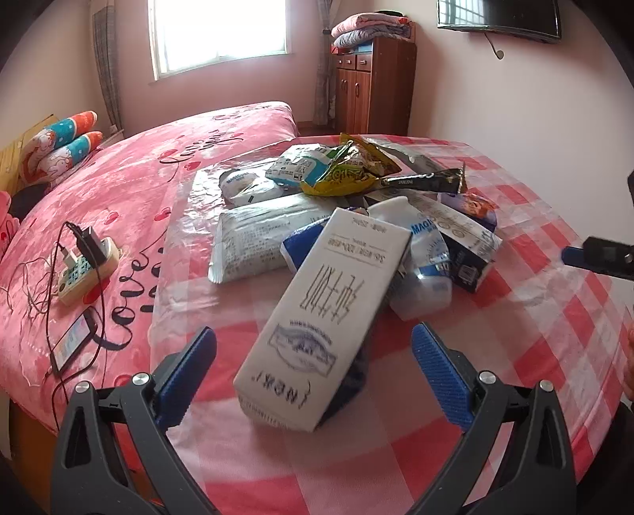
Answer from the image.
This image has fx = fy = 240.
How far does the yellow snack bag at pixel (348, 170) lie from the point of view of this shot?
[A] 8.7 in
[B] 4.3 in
[A] 8.7 in
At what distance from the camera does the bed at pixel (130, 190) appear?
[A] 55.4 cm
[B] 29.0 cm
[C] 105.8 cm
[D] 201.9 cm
[A] 55.4 cm
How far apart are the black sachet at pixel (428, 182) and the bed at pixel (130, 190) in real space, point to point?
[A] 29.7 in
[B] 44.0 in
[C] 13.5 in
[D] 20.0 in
[A] 29.7 in
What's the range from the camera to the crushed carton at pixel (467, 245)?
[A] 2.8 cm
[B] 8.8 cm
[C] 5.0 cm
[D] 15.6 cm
[D] 15.6 cm
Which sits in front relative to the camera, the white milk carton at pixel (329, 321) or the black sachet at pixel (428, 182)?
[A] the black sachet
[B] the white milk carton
[B] the white milk carton
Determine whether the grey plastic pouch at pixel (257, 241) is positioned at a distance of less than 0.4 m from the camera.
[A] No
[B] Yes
[B] Yes
